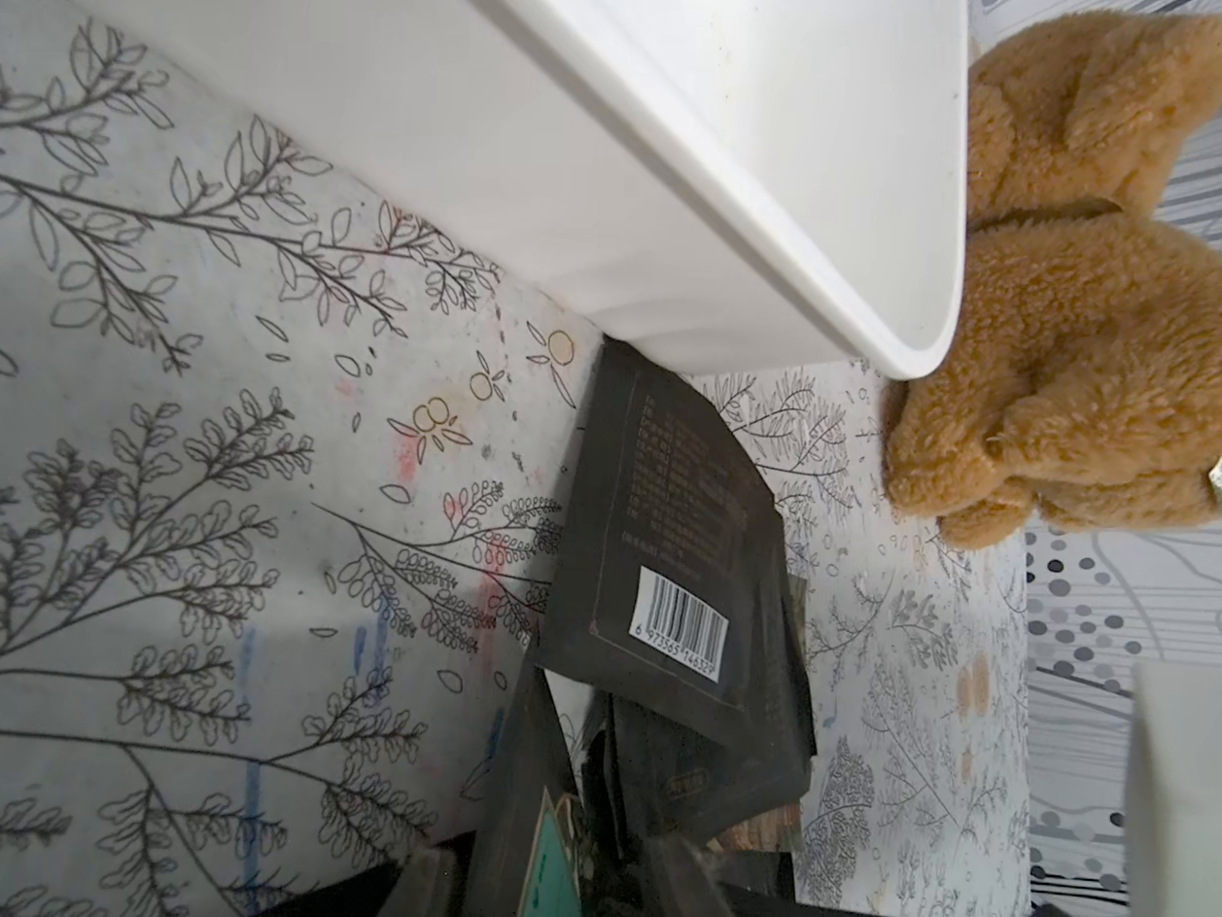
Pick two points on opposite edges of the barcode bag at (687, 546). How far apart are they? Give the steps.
Actual size ≈ 8.3 cm
Edges: (653, 712), (716, 410)
Size in pixels = √((716 − 653)² + (712 − 410)²) = 309 px
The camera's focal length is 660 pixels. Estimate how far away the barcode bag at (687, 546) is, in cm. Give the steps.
Depth = focal length × actual size ÷ size in pixels = 660 × 8.3 ÷ 309 = 17.7 cm
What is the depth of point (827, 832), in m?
0.26
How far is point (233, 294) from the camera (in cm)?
10.6
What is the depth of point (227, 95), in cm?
10.3
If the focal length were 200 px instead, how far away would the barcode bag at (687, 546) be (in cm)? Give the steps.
Depth = focal length × actual size ÷ size in pixels = 200 × 8.3 ÷ 309 = 5.4 cm
